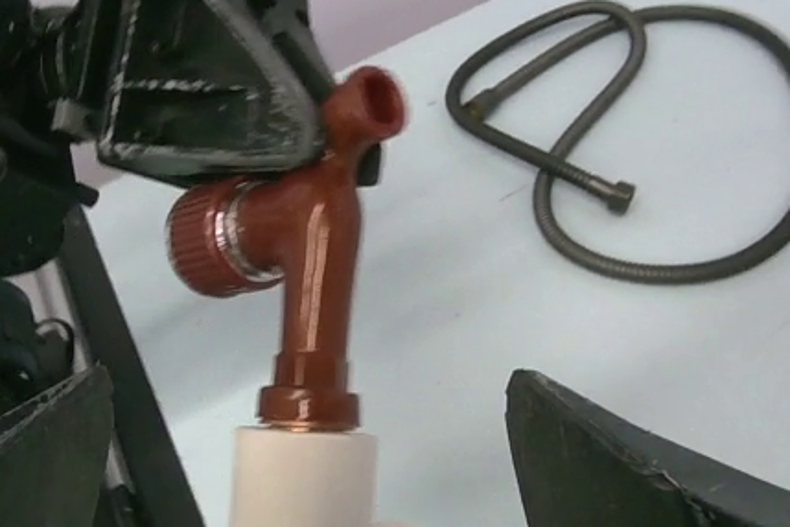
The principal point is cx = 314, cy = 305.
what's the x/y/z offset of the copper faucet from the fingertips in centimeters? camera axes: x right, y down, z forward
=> (-1.9, -3.6, 5.6)
